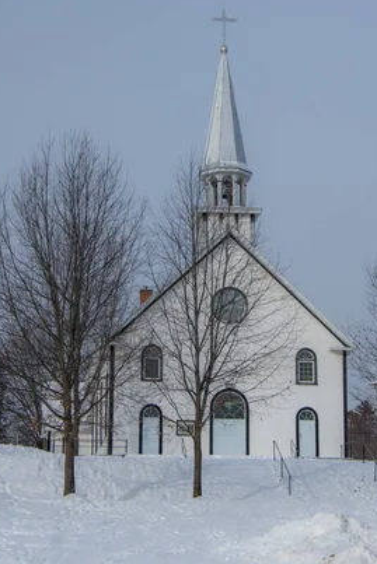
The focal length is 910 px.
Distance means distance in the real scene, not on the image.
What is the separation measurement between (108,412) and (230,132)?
1387cm

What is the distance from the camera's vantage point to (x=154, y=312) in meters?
31.8

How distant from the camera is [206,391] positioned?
25.2 m

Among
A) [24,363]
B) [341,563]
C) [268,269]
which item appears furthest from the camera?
[268,269]

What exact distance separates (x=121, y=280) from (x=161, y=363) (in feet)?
28.2

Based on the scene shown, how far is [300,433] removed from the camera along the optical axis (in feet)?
109

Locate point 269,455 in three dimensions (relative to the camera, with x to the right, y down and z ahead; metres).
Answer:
(2.89, 6.17, 32.64)

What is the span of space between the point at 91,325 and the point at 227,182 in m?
15.7

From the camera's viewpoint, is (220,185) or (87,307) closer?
(87,307)

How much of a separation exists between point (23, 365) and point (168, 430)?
407 inches

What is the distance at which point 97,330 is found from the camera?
24351 millimetres

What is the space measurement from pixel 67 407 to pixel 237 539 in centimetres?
679

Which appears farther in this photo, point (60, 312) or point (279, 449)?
point (279, 449)

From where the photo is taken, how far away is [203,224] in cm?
2656

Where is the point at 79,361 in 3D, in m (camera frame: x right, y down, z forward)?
(-2.79, 2.03, 23.47)

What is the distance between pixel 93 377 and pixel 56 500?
3.35 m

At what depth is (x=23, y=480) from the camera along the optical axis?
23.2 meters

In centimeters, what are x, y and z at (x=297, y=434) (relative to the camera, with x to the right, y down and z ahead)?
(394, 551, 3305)

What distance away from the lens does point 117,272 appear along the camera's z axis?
24.2m

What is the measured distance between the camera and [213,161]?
38409mm

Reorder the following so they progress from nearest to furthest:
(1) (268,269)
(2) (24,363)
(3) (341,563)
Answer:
1. (3) (341,563)
2. (2) (24,363)
3. (1) (268,269)

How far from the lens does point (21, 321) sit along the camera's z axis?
930 inches

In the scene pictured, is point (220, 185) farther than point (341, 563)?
Yes
